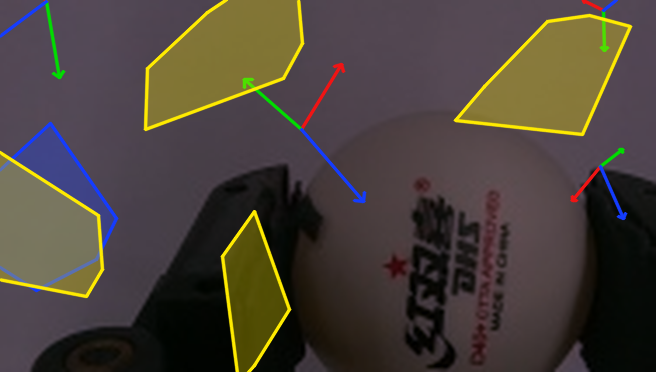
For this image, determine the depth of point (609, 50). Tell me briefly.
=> That's 0.257 metres.
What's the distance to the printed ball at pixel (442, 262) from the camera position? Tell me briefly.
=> Roughly 0.076 metres.
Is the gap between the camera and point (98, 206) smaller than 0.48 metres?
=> Yes.
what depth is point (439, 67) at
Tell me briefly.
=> Somewhere near 0.264 metres.
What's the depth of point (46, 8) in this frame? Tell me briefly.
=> Roughly 0.288 metres from the viewpoint.
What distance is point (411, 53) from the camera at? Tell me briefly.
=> I'd estimate 0.267 metres.
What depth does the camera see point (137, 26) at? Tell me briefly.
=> Close to 0.282 metres.
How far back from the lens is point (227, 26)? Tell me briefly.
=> Depth: 0.278 metres.
